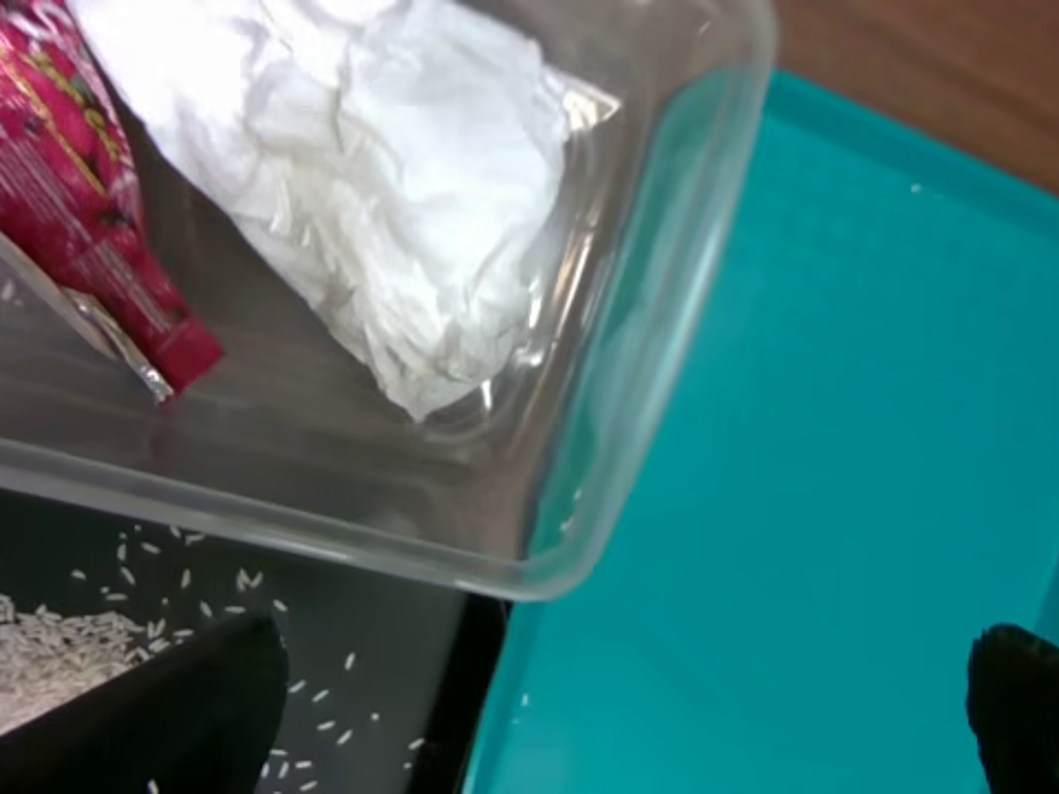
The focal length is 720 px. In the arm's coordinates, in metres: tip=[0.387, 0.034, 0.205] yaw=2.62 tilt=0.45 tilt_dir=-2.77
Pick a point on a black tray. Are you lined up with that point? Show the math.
Black tray: at (431, 660)
Going straight down, the gripper lands at: (481, 429)
Error right in the image ≈ -0.022 m
Error up in the image ≈ -0.098 m
Image right, in the arm's axes = (cos(yaw), sin(yaw)) = (cos(2.62), sin(2.62)) = (-0.867, 0.498)
Image up, in the arm's axes = (-sin(yaw), cos(yaw)) = (-0.498, -0.867)
Move = error right * image right + error up * image up = -0.022 * (-0.867, 0.498) + (-0.098) * (-0.498, -0.867) = (0.068, 0.074) m
New position = tip + move = (0.387, 0.034) + (0.068, 0.074) = (0.455, 0.108) m
Distance to move = sqrt(0.068^2 + 0.074^2) = 0.100 m
Lined up (within 0.02 m)? 0.100 >= 0.02, so no
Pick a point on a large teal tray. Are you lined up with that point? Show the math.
Large teal tray: at (872, 442)
Going straight down, the gripper lands at: (481, 429)
Error right in the image ≈ 0.185 m
Error up in the image ≈ -0.013 m
Image right, in the arm's axes = (cos(yaw), sin(yaw)) = (cos(2.62), sin(2.62)) = (-0.867, 0.498)
Image up, in the arm's axes = (-sin(yaw), cos(yaw)) = (-0.498, -0.867)
Move = error right * image right + error up * image up = 0.185 * (-0.867, 0.498) + (-0.013) * (-0.498, -0.867) = (-0.154, 0.103) m
New position = tip + move = (0.387, 0.034) + (-0.154, 0.103) = (0.233, 0.137) m
Distance to move = sqrt((-0.154)^2 + 0.103^2) = 0.185 m
Lined up (within 0.02 m)? 0.185 >= 0.02, so no
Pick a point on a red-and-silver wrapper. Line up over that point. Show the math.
Red-and-silver wrapper: at (56, 153)
Going straight down, the gripper lands at: (481, 429)
Error right in the image ≈ -0.126 m
Error up in the image ≈ 0.091 m
Image right, in the arm's axes = (cos(yaw), sin(yaw)) = (cos(2.62), sin(2.62)) = (-0.867, 0.498)
Image up, in the arm's axes = (-sin(yaw), cos(yaw)) = (-0.498, -0.867)
Move = error right * image right + error up * image up = -0.126 * (-0.867, 0.498) + 0.091 * (-0.498, -0.867) = (0.064, -0.142) m
New position = tip + move = (0.387, 0.034) + (0.064, -0.142) = (0.451, -0.108) m
Distance to move = sqrt(0.064^2 + (-0.142)^2) = 0.156 m
Lined up already (within 0.02 m)? 0.156 >= 0.02, so no
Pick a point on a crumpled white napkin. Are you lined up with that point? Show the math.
Crumpled white napkin: at (400, 179)
Going straight down, the gripper lands at: (481, 429)
Error right in the image ≈ -0.029 m
Error up in the image ≈ 0.089 m
Image right, in the arm's axes = (cos(yaw), sin(yaw)) = (cos(2.62), sin(2.62)) = (-0.867, 0.498)
Image up, in the arm's axes = (-sin(yaw), cos(yaw)) = (-0.498, -0.867)
Move = error right * image right + error up * image up = -0.029 * (-0.867, 0.498) + 0.089 * (-0.498, -0.867) = (-0.019, -0.092) m
New position = tip + move = (0.387, 0.034) + (-0.019, -0.092) = (0.368, -0.058) m
Distance to move = sqrt((-0.019)^2 + (-0.092)^2) = 0.094 m
Lined up (within 0.02 m)? 0.094 >= 0.02, so no
